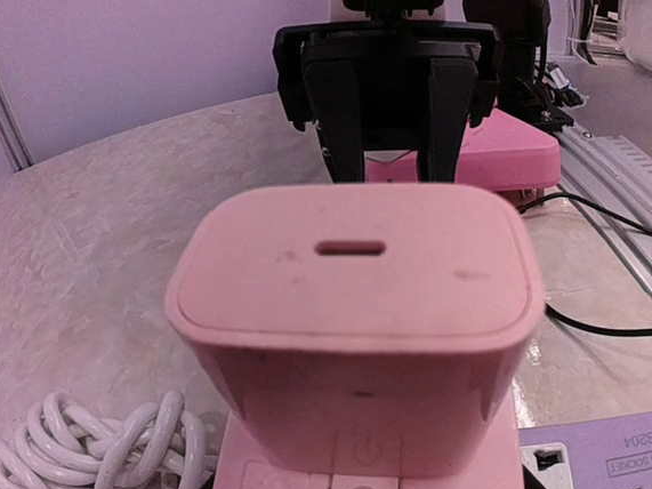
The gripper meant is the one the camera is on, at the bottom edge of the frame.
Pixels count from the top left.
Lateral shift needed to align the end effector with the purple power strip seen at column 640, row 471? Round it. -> For the purple power strip seen at column 640, row 471: 10 cm right.
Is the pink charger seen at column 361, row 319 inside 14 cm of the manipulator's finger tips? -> Yes.
